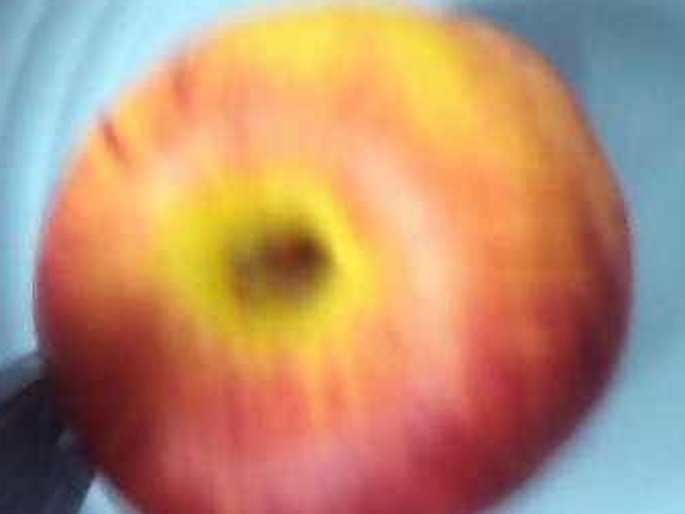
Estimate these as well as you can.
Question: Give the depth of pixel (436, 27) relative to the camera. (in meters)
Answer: 0.091

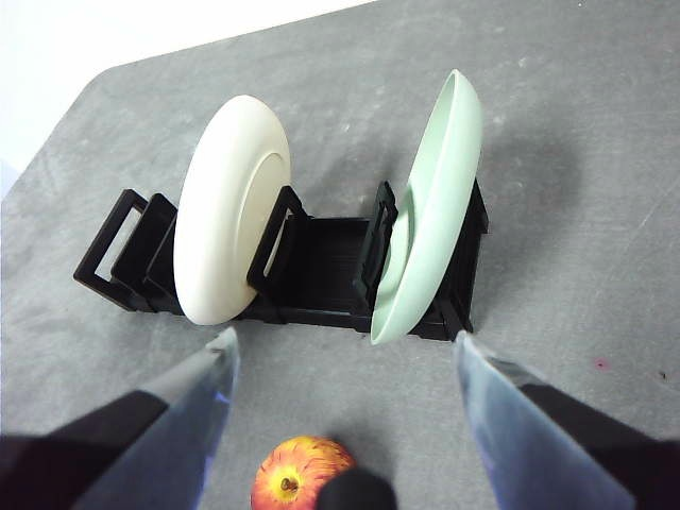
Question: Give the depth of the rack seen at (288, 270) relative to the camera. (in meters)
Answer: 0.468

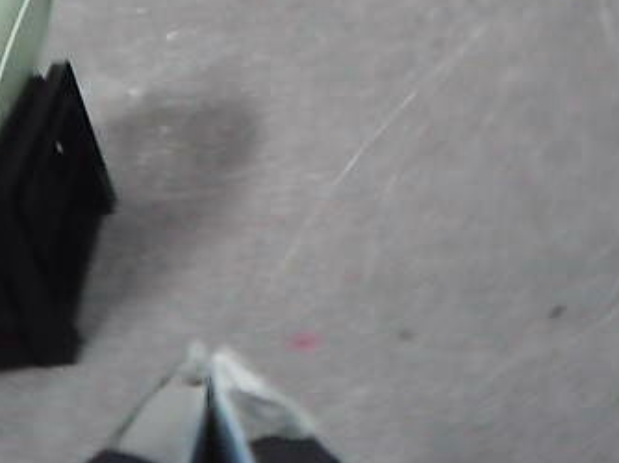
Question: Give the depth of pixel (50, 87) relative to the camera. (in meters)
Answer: 0.351

